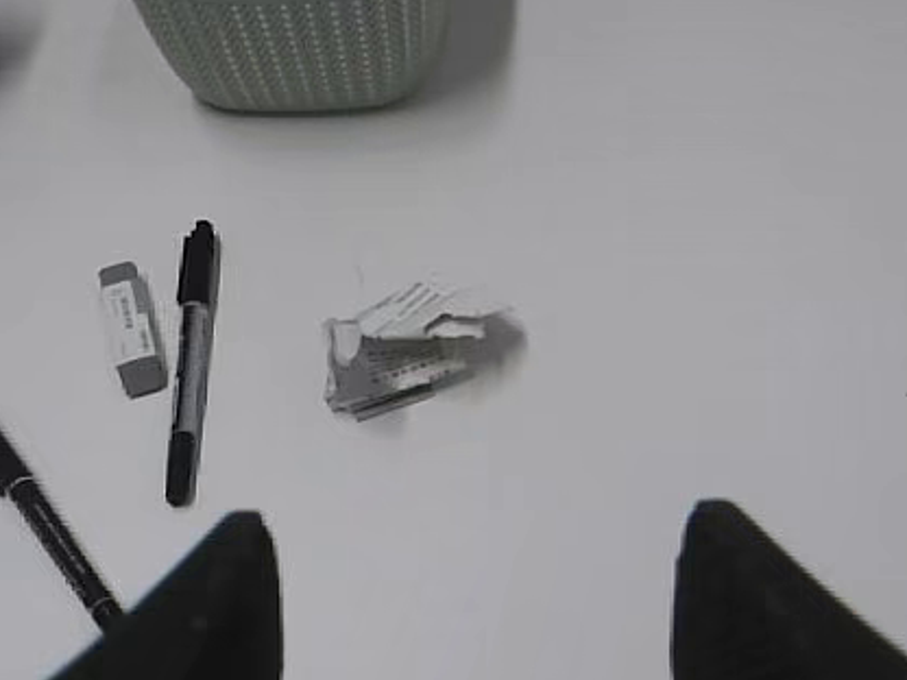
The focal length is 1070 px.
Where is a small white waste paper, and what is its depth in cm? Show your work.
Location: (402, 349)
Endpoints: (327, 381), (499, 306)
Size in the image = sqrt((499 - 327)^2 + (381 - 306)^2) = 188 px
Physical size: about 7.4 cm
Depth = focal length * physical size / size in the image = 1070 * 7.4 / 188 = 42.1 cm
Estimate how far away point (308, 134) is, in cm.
50.9
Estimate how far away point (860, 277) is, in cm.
43.5
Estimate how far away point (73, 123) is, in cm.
52.4
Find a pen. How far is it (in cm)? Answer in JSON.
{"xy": [203, 247], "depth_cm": 45.6}
